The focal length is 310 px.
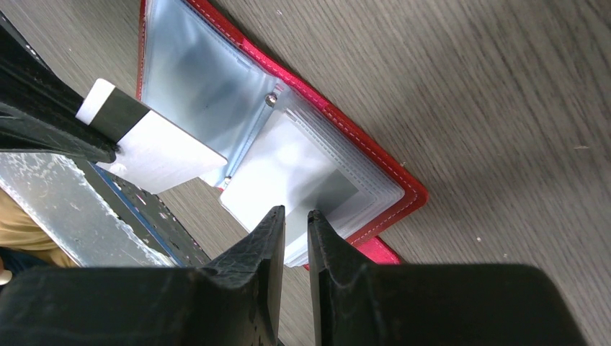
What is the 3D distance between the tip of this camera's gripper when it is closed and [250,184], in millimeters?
32

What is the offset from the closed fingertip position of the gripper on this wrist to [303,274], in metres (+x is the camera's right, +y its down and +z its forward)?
(0.004, 0.050, 0.067)

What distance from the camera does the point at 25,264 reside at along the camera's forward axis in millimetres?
789

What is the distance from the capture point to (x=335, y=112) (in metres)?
0.13

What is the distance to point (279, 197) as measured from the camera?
156 millimetres

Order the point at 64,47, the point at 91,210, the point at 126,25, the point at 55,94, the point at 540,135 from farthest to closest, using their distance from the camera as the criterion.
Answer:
the point at 91,210
the point at 64,47
the point at 126,25
the point at 55,94
the point at 540,135

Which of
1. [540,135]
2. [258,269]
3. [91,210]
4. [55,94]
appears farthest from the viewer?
[91,210]

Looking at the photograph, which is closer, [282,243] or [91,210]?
[282,243]

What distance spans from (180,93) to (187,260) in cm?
20.8

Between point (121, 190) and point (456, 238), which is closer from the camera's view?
point (456, 238)

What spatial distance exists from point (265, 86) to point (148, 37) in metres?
0.07

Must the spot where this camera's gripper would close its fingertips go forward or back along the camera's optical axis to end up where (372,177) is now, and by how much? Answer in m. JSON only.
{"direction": "back", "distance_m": 0.022}

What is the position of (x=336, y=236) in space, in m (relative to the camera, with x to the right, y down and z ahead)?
(0.012, 0.020, 0.106)

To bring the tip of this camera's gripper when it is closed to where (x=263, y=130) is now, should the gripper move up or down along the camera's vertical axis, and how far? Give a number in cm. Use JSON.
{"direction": "up", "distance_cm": 3.9}

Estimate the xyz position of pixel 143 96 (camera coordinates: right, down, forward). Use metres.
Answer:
(-0.091, -0.046, 0.179)

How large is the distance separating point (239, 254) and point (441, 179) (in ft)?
0.27

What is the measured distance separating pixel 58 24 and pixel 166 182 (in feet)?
0.47

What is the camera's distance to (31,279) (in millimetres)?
34

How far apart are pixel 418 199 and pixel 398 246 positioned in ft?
0.12

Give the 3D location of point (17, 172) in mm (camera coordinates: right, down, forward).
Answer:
(-436, -7, 473)

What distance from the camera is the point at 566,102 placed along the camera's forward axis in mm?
89

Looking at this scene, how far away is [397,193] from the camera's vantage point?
0.13m

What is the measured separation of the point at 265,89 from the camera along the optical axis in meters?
0.14

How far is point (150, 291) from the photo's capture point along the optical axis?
33 mm

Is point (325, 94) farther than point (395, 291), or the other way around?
point (325, 94)

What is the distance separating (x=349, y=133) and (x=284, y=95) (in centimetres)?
3.1

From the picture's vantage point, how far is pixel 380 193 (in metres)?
0.13
